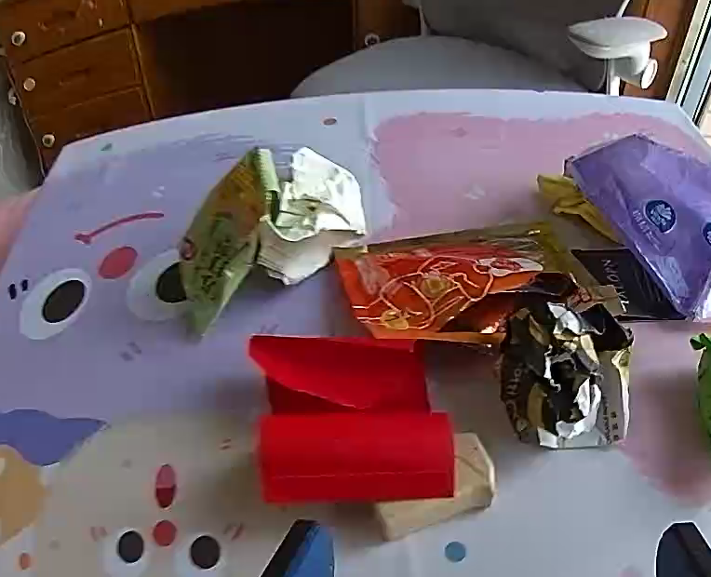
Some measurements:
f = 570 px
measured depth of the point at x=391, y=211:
16.4 in
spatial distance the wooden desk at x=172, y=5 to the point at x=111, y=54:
7.6 in
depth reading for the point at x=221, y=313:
14.4 in
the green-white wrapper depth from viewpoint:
12.4 in
